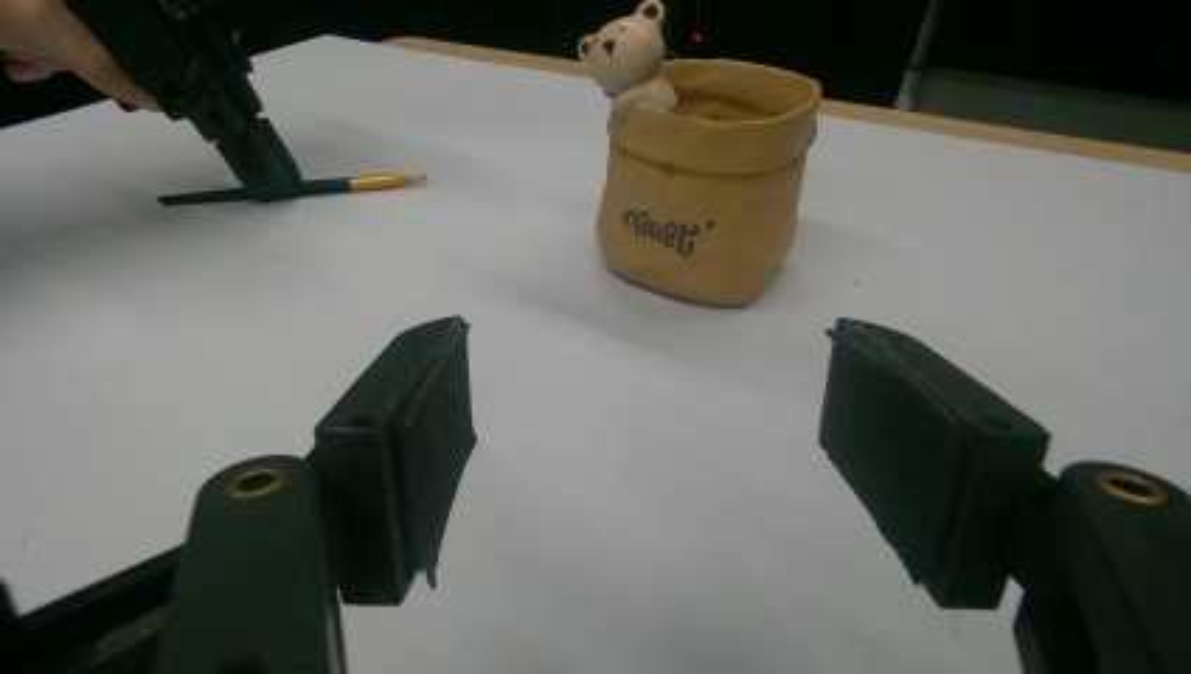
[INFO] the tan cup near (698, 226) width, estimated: 7.2 cm
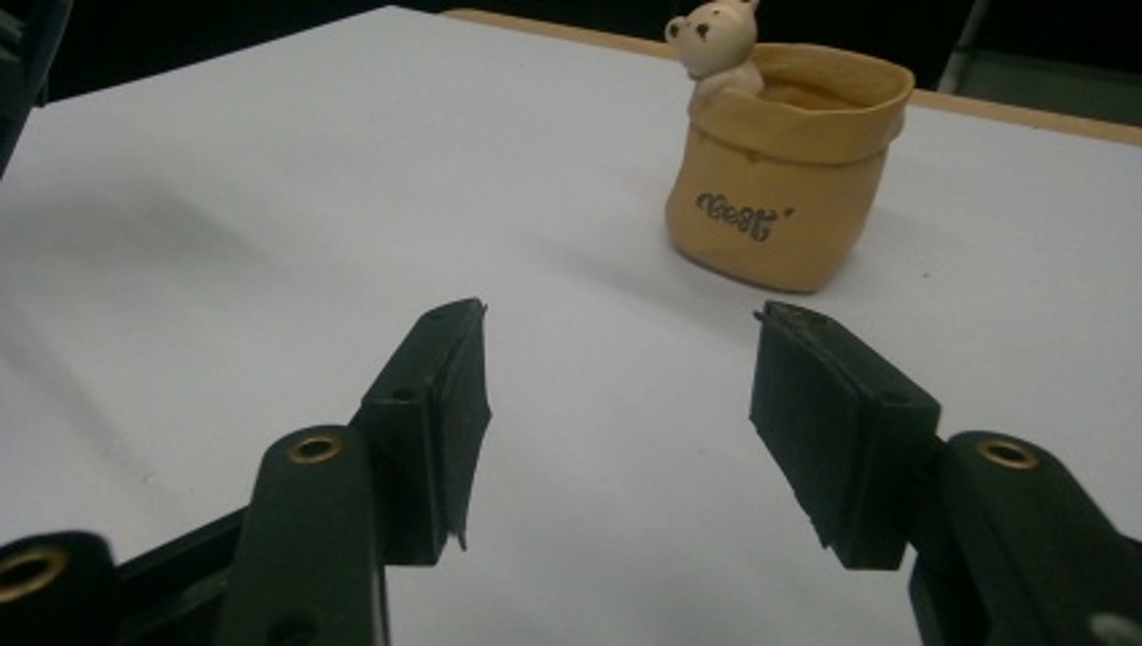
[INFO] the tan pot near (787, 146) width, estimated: 7.3 cm
